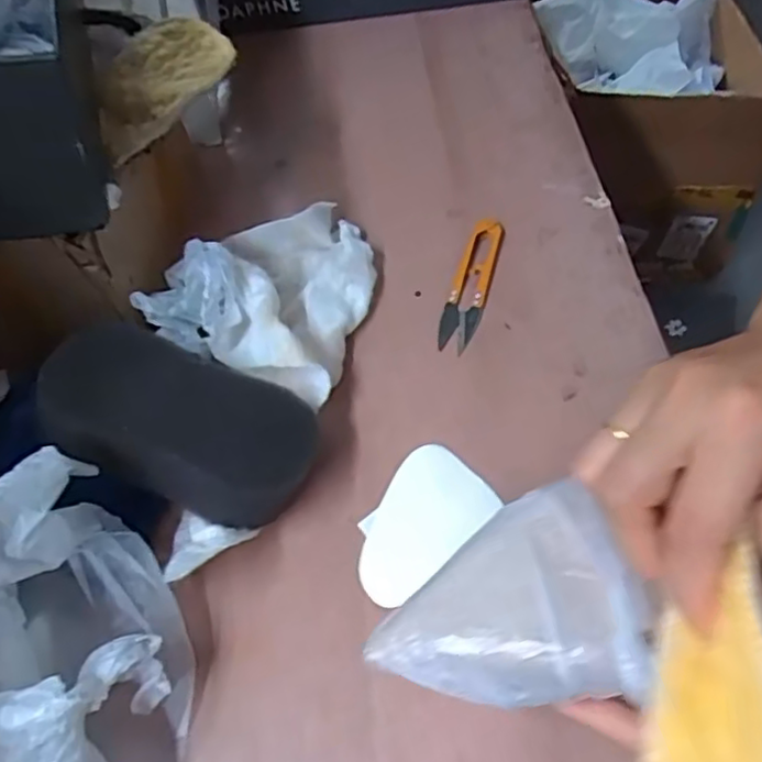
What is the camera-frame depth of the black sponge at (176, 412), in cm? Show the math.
Opposite edges: (44, 362), (304, 483)
Physical size parallel to the image plane ≈ 14.0 cm
Size in the image = sqrt((304 - 44)^2 + (483 - 362)^2) = 287 px
Focal length ≈ 710 px
Depth = focal length * physical size / size in the image = 710 * 14.0 / 287 = 34.6 cm
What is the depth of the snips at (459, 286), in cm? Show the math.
Opposite edges: (486, 218), (442, 350)
Physical size parallel to the image plane ≈ 8.9 cm
Size in the image = sqrt((486 - 442)^2 + (350 - 218)^2) = 139 px
Depth = focal length * physical size / size in the image = 710 * 8.9 / 139 = 45.5 cm
